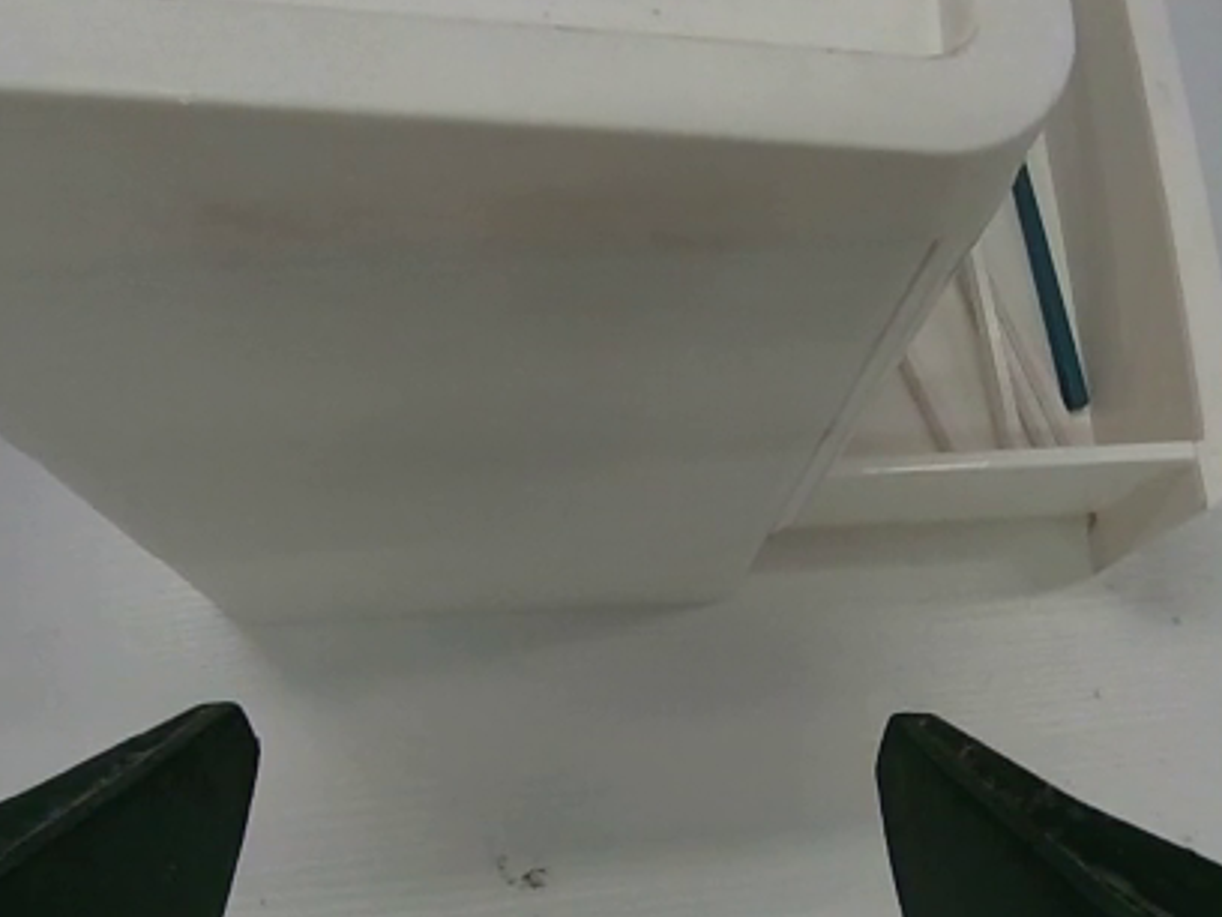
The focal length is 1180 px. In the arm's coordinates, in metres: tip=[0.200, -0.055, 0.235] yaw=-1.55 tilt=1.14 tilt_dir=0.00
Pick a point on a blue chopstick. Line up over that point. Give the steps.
Blue chopstick: pixel (1055, 319)
Going straight down, the gripper lands at: (562, 836)
Error right in the picture ≈ 0.172 m
Error up in the picture ≈ 0.179 m
Picture right, in the arm's axes = (cos(yaw), sin(yaw)) = (cos(-1.55), sin(-1.55)) = (0.021, -1.000)
Picture up, in the arm's axes = (-sin(yaw), cos(yaw)) = (1.000, 0.021)
Move = error right × picture right + error up × picture up = 0.172 × (0.021, -1.000) + 0.179 × (1.000, 0.021) = (0.183, -0.168) m
Goal = tip + move = (0.200, -0.055) + (0.183, -0.168) = (0.383, -0.223) m
Distance to move = √(0.183² + (-0.168)²) = 0.248 m
Already lined up (within 0.02 m)? 0.248 ≥ 0.02, so no
